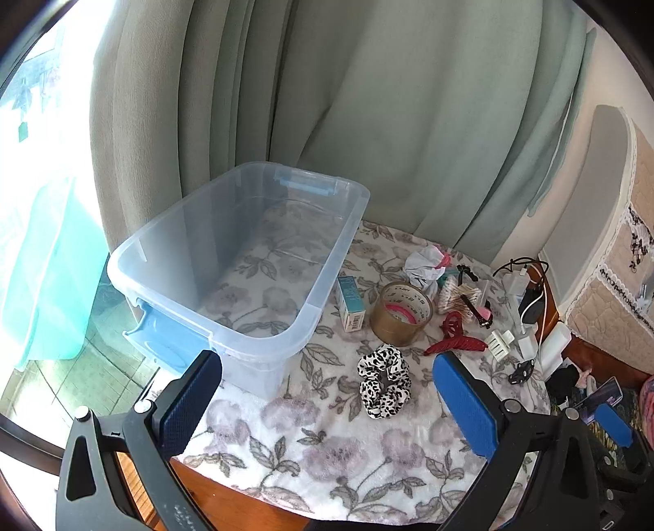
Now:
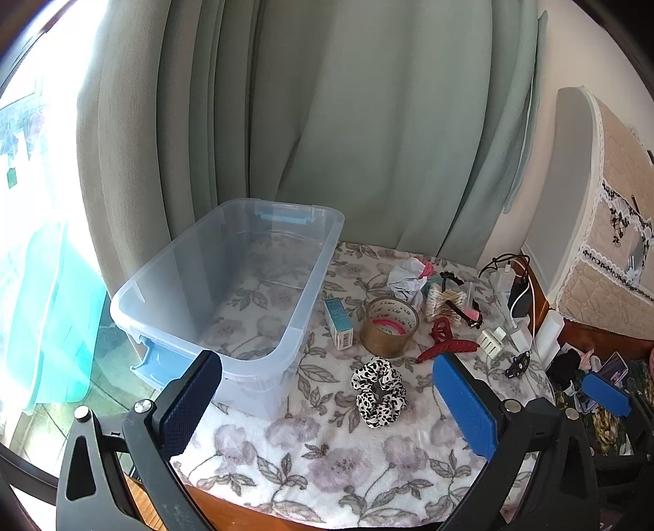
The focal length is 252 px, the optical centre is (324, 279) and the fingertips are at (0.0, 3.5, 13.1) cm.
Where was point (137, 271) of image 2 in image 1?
[140, 228]
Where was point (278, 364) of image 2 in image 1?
[286, 348]
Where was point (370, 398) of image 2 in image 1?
[376, 387]
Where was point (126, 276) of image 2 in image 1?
[128, 232]
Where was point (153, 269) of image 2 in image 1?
[158, 227]
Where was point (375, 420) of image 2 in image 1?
[378, 410]
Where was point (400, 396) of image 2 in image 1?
[405, 388]
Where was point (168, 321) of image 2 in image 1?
[169, 284]
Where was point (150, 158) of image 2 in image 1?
[169, 107]
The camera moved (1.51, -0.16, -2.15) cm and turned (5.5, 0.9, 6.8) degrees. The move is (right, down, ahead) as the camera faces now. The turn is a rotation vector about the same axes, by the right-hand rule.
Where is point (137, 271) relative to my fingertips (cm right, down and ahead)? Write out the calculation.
Match in image 1: (140, 228)
Lens distortion: too large to triangulate
Depth by eye ≈ 24.0 cm
Right of the camera ≈ -22.3 cm
Down from the camera ≈ -0.9 cm
Offset = (right, down, depth) − fingertips = (-22.3, -0.9, 24.0) − (0.0, 3.5, 13.1) = (-22.3, -4.4, 10.9) cm
If I closed now, would that point be between the fingertips? no
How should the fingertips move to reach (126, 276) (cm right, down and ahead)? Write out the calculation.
Match in image 1: (128, 232)
Lens distortion: too large to triangulate
Depth by eye ≈ 23.9 cm
Right of the camera ≈ -24.3 cm
Down from the camera ≈ -0.4 cm
Offset = (right, down, depth) − fingertips = (-24.3, -0.4, 23.9) − (0.0, 3.5, 13.1) = (-24.3, -3.9, 10.8) cm
If I closed now, would that point be between the fingertips? no
